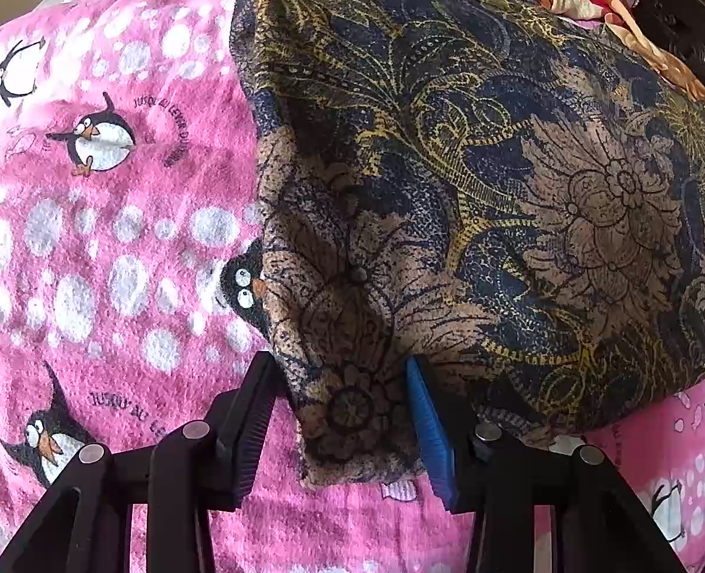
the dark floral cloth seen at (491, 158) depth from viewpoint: 6 inches
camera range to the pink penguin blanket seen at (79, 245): 4 inches
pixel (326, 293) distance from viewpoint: 4 inches
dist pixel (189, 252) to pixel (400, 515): 5 inches
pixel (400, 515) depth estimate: 4 inches
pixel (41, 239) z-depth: 4 inches
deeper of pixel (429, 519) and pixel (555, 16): Pixel (555, 16)
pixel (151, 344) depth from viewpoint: 4 inches
